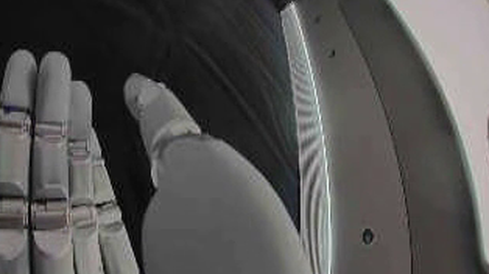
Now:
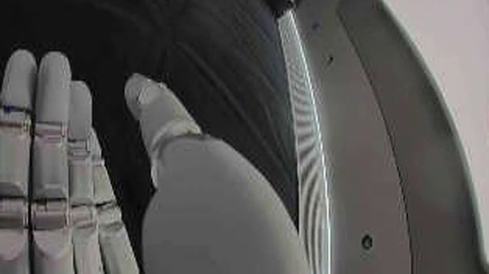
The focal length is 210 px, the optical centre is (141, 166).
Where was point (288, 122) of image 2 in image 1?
[291, 116]
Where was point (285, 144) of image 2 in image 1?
[288, 139]
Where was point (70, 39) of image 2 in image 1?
[72, 38]
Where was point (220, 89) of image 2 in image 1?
[224, 84]
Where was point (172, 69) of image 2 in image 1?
[175, 66]
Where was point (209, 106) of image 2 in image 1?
[213, 101]
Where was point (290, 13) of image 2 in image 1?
[292, 6]
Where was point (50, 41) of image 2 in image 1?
[56, 39]
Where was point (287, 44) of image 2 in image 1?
[289, 38]
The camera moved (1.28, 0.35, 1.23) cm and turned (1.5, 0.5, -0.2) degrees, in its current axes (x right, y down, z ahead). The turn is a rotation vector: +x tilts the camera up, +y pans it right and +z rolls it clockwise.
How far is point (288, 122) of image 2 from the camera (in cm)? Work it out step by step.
In image 1: (291, 116)
Lens distortion: too large to triangulate
Estimated depth ≈ 126.9 cm
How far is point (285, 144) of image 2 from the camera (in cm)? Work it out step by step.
In image 1: (288, 139)
Lens distortion: too large to triangulate
Estimated depth ≈ 115.2 cm
